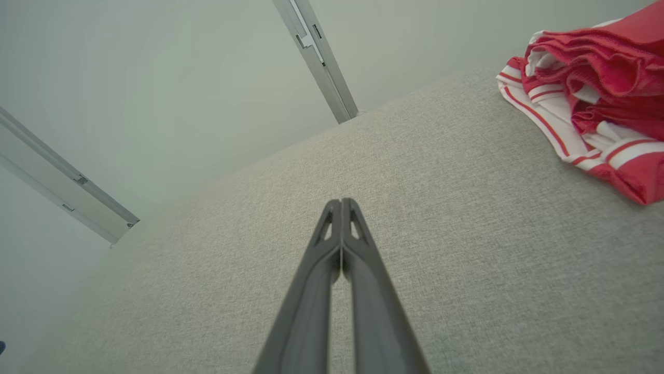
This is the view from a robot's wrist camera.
In this image, the depth of the point at [428, 133] is roughly 29.8 cm.
Looking at the point at [235, 334] and the point at [348, 167], the camera sits closer to the point at [235, 334].
In this photo, of the point at [420, 267] and the point at [164, 23], the more distant one is the point at [164, 23].
The distance separating the point at [418, 16] and the point at [347, 101] is roughly 27.4 cm.
The picture puts the point at [418, 16] at a depth of 62.2 cm.
The distance separating the point at [164, 23] and the point at [420, 267] is roughly 81.6 cm.
